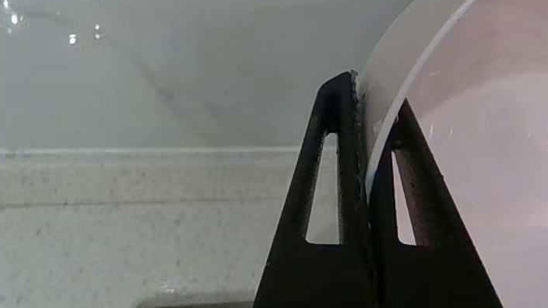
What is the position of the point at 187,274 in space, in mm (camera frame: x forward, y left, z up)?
(377, 62, -86)

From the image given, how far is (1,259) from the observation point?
1.227ft

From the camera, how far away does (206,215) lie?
0.41 m

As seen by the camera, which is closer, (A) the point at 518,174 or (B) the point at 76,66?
(A) the point at 518,174

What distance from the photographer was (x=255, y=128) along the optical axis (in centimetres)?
44.0

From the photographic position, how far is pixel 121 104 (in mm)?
409

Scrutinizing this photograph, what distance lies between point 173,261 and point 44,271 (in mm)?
88

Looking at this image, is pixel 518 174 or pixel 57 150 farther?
pixel 57 150

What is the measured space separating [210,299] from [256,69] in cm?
17.7

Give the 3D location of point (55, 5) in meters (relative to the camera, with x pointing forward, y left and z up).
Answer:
(0.355, 0.152, 0.104)

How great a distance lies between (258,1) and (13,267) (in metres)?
0.26

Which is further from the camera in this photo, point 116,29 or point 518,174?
point 116,29

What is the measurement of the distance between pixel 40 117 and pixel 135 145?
0.248ft

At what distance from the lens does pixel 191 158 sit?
0.44 meters

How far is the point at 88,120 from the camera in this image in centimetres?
41.3

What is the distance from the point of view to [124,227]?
0.40 meters

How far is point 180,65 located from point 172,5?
0.05 metres

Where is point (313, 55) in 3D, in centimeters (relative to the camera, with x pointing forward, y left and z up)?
(40.3, -3.2, 8.0)

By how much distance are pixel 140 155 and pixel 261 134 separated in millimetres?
103

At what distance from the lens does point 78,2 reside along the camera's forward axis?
1.166 ft

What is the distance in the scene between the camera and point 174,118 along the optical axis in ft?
1.39
